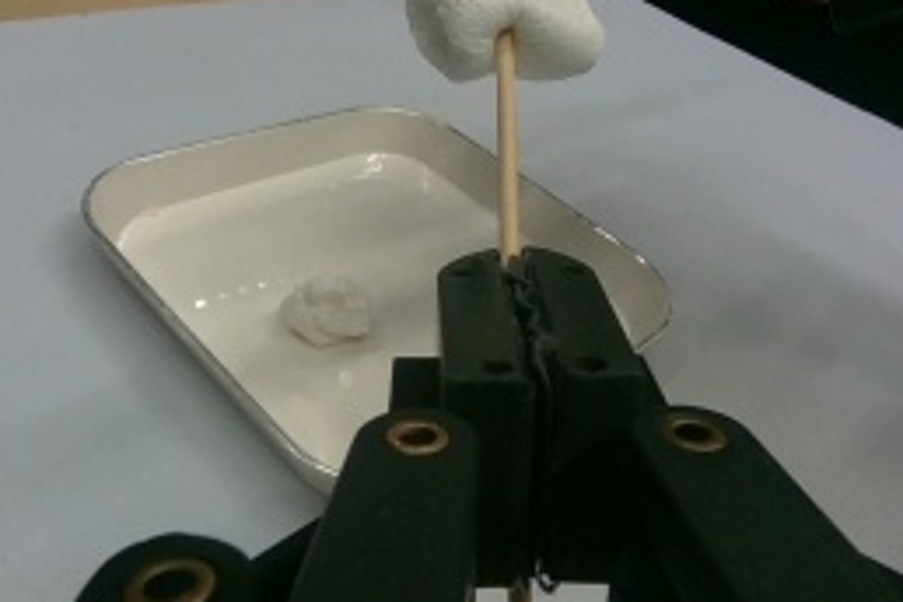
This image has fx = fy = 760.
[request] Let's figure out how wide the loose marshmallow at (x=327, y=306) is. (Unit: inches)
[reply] 1.0 in
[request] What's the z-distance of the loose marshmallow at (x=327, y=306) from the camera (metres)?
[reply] 0.224 m
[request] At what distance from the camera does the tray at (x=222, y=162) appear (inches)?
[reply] 10.6 in
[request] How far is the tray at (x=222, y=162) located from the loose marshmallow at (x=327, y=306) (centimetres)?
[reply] 8.0 cm
